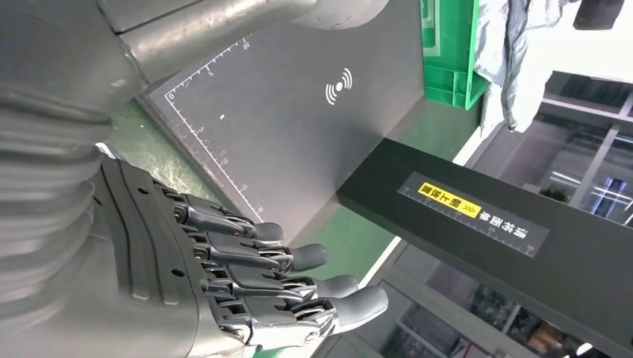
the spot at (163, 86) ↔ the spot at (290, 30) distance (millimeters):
134
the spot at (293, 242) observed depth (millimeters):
447
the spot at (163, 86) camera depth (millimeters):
247
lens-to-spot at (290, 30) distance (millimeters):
309
